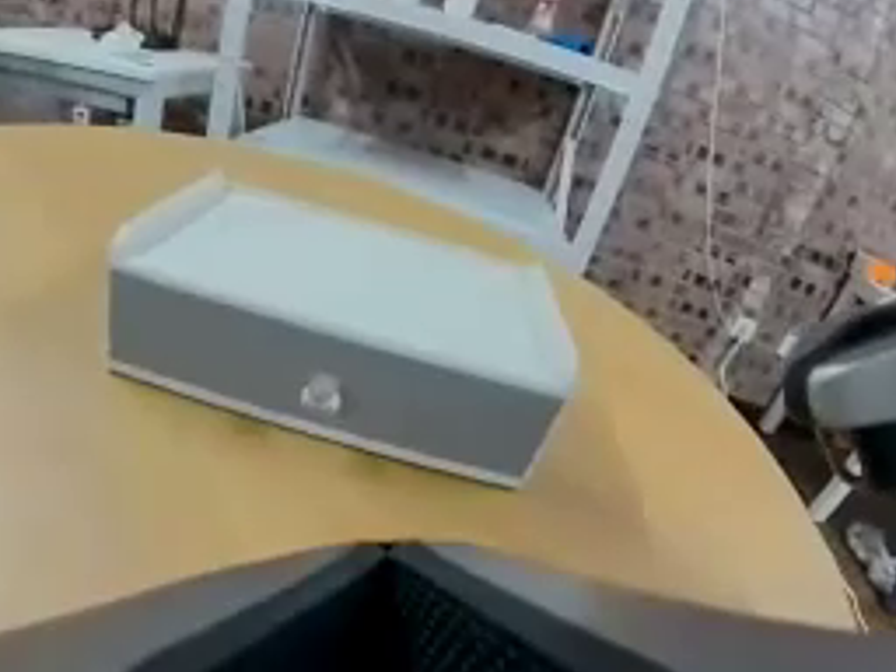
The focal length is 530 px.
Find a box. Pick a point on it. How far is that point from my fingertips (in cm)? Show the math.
Where the fingertips would meet: pixel (408, 531), depth ≈ 11.0 cm
Box: pixel (337, 327), depth ≈ 26.1 cm
Forward = object depth − fingertip depth = 26.1 − 11.0 = 15.1 cm
Right of the fingertips ≈ -2.5 cm
Down from the fingertips ≈ -3.4 cm
Distance = √(forward² + right² + down²) = √(15.1² + (-2.5)² + (-3.4)²) = 15.7 cm
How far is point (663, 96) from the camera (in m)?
1.58
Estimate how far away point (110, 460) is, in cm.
23.1
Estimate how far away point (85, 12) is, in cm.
224.8
